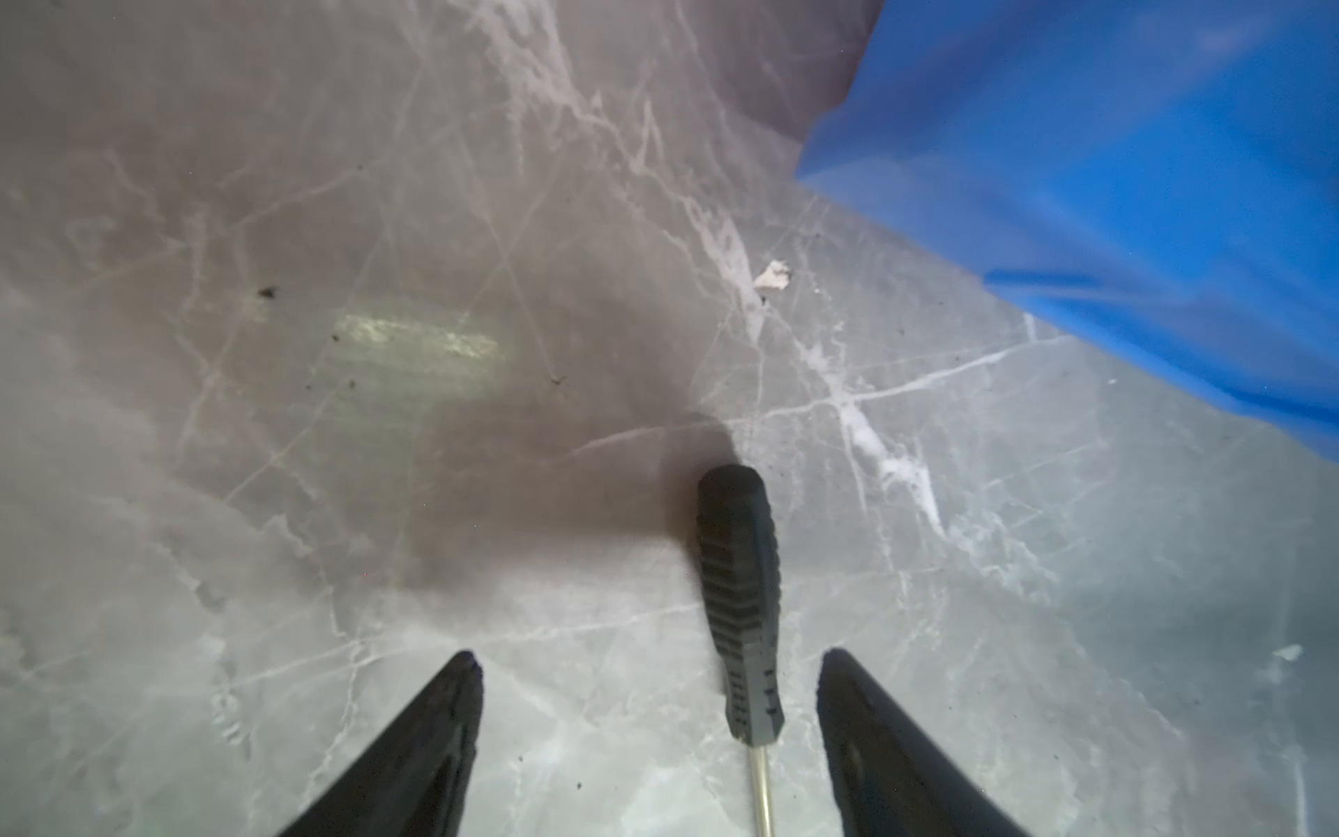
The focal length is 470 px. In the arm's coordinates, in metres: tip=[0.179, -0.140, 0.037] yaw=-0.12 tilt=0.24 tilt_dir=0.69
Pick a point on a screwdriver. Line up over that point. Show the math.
Screwdriver: pixel (740, 579)
Where the gripper would land: (633, 587)
Gap right in the picture ≈ 0.024 m
Gap up in the picture ≈ 0.009 m
Picture right, in the arm's axes = (cos(yaw), sin(yaw)) = (cos(-0.12), sin(-0.12)) = (0.993, -0.120)
Picture up, in the arm's axes = (-sin(yaw), cos(yaw)) = (0.120, 0.993)
Move = gap right * picture right + gap up * picture up = 0.024 * (0.993, -0.120) + 0.009 * (0.120, 0.993) = (0.025, 0.006) m
Goal = tip + move = (0.179, -0.140) + (0.025, 0.006) = (0.204, -0.134) m
Length of the move = sqrt(0.025^2 + 0.006^2) = 0.026 m
Lined up before moving (within 0.02 m)? 0.026 >= 0.02, so no
